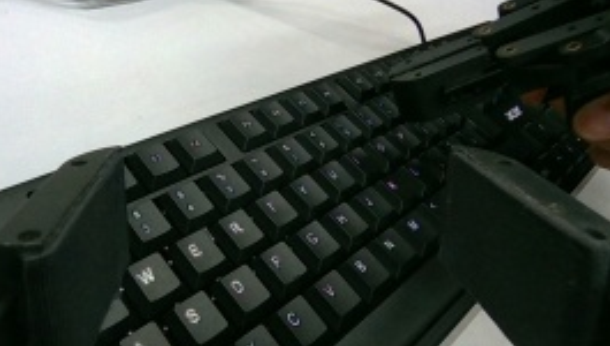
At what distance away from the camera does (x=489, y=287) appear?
0.304 ft

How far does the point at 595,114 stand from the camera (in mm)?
218

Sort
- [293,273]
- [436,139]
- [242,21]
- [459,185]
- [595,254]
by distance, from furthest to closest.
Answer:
[242,21]
[436,139]
[293,273]
[459,185]
[595,254]

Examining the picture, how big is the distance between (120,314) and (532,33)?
0.198 metres

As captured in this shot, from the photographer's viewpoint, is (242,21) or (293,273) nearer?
(293,273)

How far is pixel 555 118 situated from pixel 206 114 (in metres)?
0.232

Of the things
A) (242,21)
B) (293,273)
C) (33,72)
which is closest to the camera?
(293,273)

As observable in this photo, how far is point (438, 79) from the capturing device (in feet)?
0.715

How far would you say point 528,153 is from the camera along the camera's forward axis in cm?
29.9

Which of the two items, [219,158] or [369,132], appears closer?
[219,158]

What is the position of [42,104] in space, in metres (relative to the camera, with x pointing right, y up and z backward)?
(-0.120, 0.031, -0.214)

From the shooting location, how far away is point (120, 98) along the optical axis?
0.235 metres

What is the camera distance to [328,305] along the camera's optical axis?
6.96 inches

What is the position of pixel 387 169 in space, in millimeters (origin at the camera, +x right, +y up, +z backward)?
(38, 2, -241)

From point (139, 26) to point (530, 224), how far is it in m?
0.256

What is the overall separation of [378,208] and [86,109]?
13.9 centimetres

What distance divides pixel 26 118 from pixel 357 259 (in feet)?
0.500

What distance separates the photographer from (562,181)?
29.6cm

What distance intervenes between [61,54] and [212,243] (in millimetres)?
143

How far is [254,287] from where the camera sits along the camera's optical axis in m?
0.169

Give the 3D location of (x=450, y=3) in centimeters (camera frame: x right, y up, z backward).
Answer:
(13.4, 15.8, -47.5)

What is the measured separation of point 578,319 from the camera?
7.4 cm
